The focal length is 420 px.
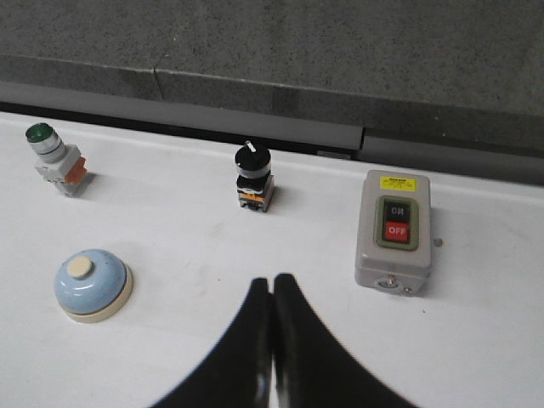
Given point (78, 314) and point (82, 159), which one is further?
point (82, 159)

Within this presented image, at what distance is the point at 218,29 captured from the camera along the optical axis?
48.4 cm

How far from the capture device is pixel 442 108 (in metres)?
0.385

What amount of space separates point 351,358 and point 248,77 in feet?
1.238

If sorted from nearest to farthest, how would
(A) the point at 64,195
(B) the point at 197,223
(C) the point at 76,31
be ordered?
(B) the point at 197,223, (A) the point at 64,195, (C) the point at 76,31

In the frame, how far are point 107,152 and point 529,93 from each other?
0.448 meters

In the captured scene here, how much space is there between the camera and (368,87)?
0.403 m

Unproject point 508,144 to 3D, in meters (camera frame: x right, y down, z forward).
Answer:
(0.225, -0.047, 0.396)

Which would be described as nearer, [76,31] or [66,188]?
[66,188]

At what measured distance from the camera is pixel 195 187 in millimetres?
459

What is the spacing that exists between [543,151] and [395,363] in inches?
9.91

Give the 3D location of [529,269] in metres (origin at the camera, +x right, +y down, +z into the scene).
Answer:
(0.234, 0.068, 0.379)

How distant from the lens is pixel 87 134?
0.522m

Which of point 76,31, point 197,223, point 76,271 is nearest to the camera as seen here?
point 76,271

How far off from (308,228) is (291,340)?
13.41 inches

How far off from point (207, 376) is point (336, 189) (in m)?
0.391

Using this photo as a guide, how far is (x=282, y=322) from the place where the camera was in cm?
8.7

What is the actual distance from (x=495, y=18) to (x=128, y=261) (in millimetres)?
476

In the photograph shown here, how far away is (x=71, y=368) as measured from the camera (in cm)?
34.2

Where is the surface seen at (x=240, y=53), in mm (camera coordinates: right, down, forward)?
(-31, -150, 449)

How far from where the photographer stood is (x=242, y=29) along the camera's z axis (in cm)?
48.2

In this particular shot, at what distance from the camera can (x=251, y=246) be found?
1.341 ft

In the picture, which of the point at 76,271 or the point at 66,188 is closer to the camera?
the point at 76,271
